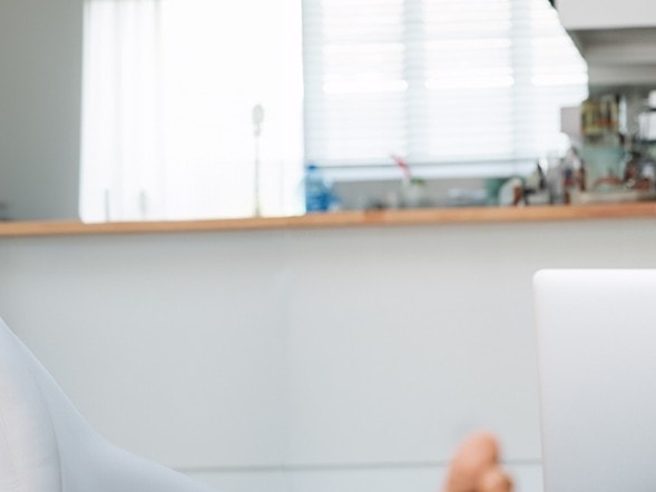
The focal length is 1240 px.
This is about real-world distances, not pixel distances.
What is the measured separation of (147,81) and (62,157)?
58cm

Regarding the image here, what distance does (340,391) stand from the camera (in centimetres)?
378

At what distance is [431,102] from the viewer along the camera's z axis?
5.57 m

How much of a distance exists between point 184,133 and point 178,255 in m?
1.09

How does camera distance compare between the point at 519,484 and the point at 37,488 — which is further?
the point at 519,484

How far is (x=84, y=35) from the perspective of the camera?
535 centimetres

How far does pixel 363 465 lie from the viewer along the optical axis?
12.4 ft

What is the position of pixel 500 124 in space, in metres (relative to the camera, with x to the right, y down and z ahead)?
(0.77, -0.55, 5.51)

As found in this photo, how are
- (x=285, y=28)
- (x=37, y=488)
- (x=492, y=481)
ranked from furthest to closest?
1. (x=285, y=28)
2. (x=37, y=488)
3. (x=492, y=481)

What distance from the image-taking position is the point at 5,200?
17.8 ft

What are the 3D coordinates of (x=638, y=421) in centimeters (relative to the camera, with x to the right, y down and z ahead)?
(28, 16, 109)

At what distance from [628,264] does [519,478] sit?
2.35 feet

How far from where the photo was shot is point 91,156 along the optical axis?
5212 mm

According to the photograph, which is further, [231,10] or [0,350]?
[231,10]

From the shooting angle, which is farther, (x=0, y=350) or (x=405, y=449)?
(x=405, y=449)

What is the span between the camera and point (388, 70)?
562 centimetres

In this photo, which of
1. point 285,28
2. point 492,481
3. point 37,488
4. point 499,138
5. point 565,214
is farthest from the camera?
point 499,138

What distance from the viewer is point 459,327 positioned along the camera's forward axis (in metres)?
3.75

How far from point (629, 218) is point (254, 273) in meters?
1.15

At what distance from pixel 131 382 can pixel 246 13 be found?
163 cm

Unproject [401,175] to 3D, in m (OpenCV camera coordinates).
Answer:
(0.33, -0.32, 5.55)

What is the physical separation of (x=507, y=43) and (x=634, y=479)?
14.9 ft

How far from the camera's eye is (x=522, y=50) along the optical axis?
5.47m
